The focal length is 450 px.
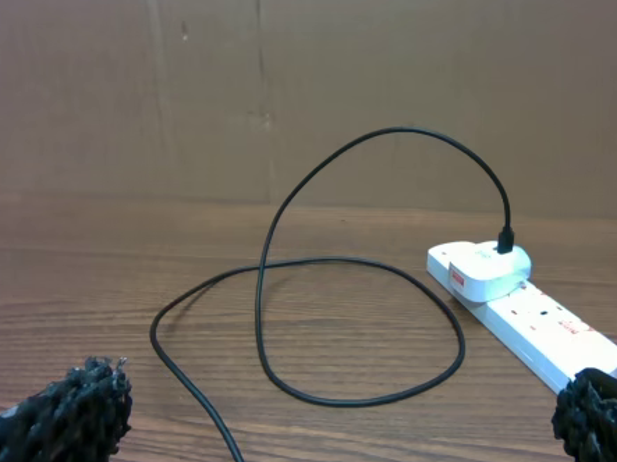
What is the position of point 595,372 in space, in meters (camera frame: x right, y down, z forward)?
(0.057, 0.028, 0.085)

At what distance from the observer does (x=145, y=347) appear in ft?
1.270

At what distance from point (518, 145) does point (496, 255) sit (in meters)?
0.234

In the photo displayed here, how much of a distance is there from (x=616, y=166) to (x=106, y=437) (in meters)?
0.637

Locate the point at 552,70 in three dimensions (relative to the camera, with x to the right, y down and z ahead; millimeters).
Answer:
(292, -193, 511)

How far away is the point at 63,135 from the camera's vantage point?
672 millimetres

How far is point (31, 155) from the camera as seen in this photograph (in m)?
0.695

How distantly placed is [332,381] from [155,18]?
0.494 m

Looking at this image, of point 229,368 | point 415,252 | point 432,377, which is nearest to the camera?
point 432,377

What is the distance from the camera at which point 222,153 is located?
0.638 metres

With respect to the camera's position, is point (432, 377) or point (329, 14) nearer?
point (432, 377)

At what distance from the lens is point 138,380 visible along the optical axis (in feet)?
1.160

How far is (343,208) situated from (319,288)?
199mm

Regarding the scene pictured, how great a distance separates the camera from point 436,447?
28.3cm

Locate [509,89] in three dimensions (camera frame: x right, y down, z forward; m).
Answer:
(0.247, -0.174, 0.530)

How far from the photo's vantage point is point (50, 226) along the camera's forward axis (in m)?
0.612

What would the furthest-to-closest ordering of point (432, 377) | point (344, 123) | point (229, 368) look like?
point (344, 123) → point (229, 368) → point (432, 377)

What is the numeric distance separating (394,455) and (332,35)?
1.522 ft

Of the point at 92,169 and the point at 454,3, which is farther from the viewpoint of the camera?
the point at 92,169

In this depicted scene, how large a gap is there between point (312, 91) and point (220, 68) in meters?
0.122

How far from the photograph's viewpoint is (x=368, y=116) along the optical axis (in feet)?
1.893

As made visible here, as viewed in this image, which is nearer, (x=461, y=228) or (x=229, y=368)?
(x=229, y=368)

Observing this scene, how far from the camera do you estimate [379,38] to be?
0.536 metres
